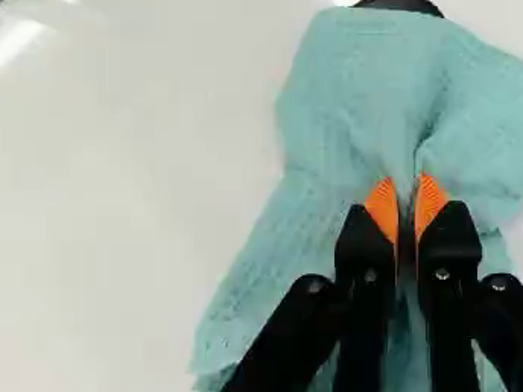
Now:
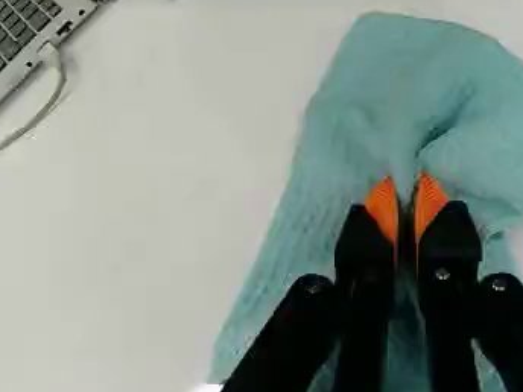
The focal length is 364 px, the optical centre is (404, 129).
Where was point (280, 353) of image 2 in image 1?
on the gripper
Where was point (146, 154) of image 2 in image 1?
[26, 130]
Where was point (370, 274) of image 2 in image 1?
on the gripper
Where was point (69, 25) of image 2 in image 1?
out of view
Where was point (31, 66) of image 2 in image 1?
out of view
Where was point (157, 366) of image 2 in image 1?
[39, 297]
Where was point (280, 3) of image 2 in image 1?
out of view
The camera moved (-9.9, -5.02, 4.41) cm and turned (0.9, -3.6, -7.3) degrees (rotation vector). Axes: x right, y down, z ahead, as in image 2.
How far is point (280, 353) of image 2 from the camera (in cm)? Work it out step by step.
Same point in image 1: it moves with the camera, so can't triangulate
Estimated depth ≈ 10.1 cm
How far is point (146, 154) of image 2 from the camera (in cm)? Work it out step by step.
Same point in image 1: (26, 130)
Lens distortion: too large to triangulate
Estimated depth ≈ 26.5 cm
